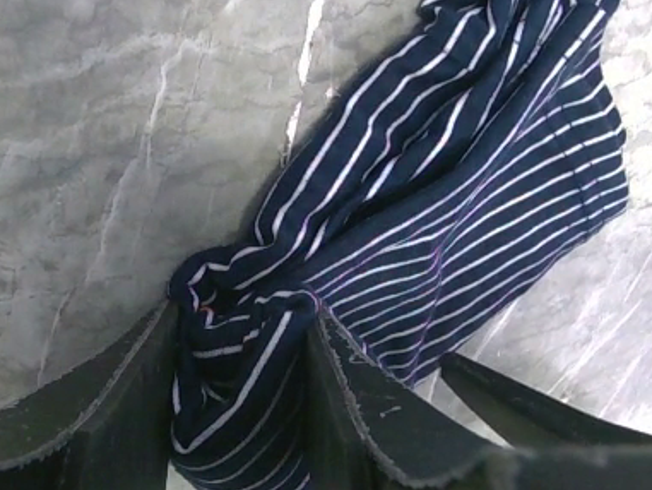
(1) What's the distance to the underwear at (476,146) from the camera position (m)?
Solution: It's 0.164 m away.
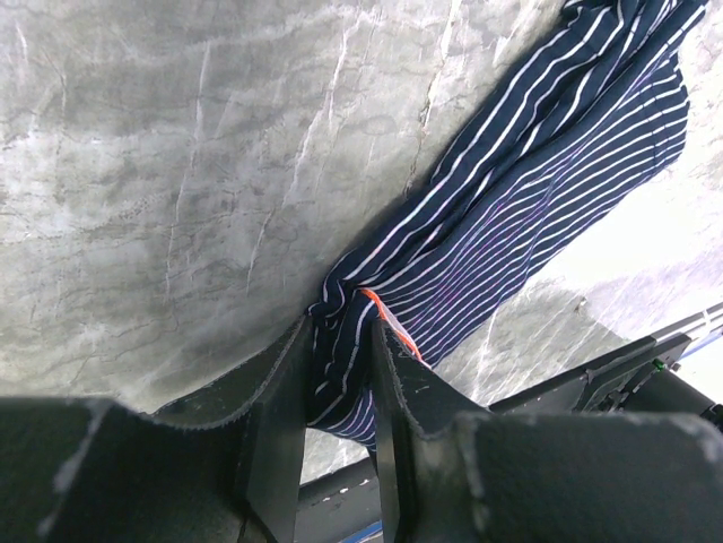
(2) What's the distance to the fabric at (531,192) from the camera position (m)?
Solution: It's 0.165 m away.
